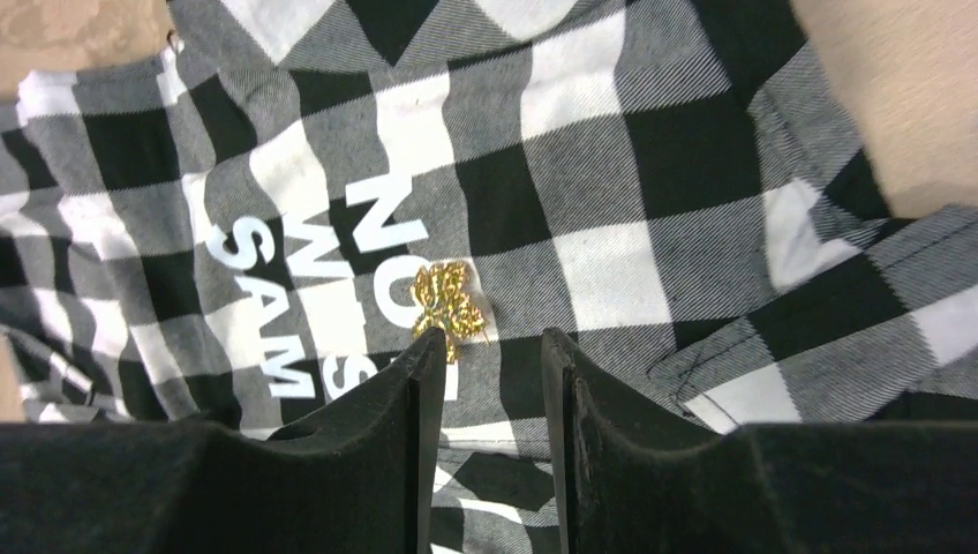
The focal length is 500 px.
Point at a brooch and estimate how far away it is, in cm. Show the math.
Location: (448, 298)
Edge pixels: (430, 266), (456, 353)
Size in the image = √((456 - 430)² + (353 - 266)²) = 91 px
Physical size ≈ 4.1 cm
Depth = focal length × physical size / size in the image = 500 × 4.1 / 91 = 22.5 cm
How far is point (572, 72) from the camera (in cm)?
15.9
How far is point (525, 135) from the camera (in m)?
0.168
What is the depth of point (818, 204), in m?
0.151
